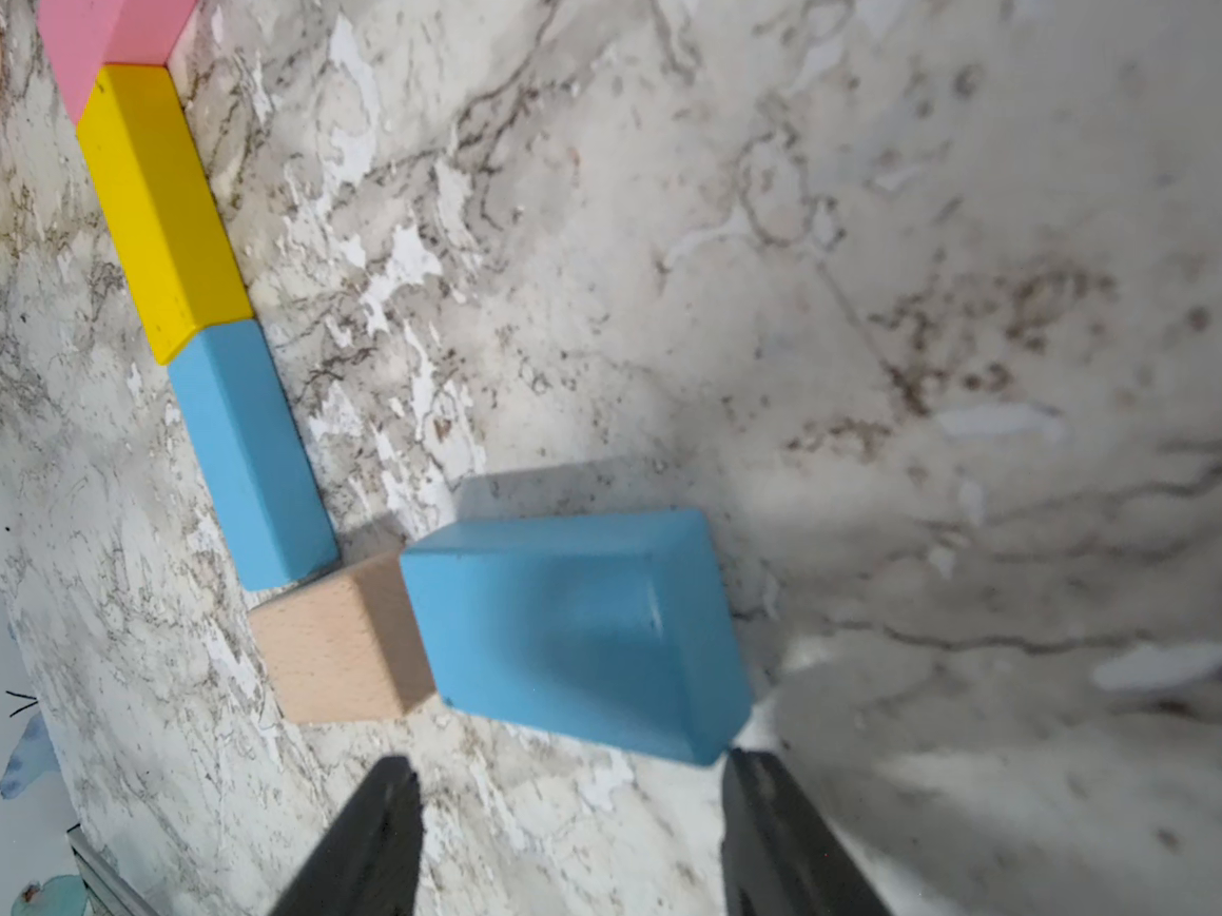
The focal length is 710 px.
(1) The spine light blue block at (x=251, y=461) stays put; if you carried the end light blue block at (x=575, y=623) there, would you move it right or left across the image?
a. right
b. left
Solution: b. left
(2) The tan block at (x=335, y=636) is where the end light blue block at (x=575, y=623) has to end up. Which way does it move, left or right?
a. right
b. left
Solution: b. left
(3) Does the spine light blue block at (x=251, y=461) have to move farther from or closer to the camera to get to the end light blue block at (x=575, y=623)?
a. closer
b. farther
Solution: a. closer
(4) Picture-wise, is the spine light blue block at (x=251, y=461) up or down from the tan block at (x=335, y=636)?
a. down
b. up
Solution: b. up
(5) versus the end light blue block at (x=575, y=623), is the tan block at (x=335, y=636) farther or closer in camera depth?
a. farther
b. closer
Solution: a. farther
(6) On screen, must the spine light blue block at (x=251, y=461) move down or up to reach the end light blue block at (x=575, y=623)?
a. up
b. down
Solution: b. down
